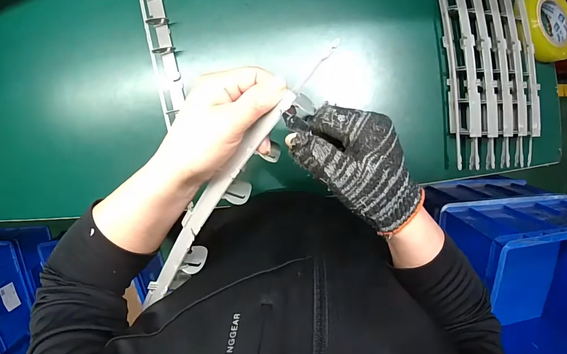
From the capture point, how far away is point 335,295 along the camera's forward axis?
0.809 feet

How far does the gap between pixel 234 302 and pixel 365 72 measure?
385mm

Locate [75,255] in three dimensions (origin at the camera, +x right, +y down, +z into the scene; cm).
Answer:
(-18.9, 7.5, 27.7)

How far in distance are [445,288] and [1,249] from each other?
149.1 centimetres

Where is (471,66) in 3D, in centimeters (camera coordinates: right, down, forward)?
(28.3, -15.6, 44.6)

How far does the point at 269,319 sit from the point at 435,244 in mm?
167

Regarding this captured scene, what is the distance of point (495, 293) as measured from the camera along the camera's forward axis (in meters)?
0.545

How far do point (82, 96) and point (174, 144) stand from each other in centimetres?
35.4

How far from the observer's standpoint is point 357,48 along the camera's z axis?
1.604 ft

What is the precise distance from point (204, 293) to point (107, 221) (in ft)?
0.347

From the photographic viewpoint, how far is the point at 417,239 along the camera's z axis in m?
0.285

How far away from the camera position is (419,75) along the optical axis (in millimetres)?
497

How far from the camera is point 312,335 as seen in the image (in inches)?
8.46

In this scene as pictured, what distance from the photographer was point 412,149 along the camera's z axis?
515mm

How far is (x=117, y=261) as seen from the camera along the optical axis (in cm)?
29.1

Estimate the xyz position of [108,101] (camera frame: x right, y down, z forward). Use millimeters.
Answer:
(-271, -119, 489)

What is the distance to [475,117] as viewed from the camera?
45.4cm
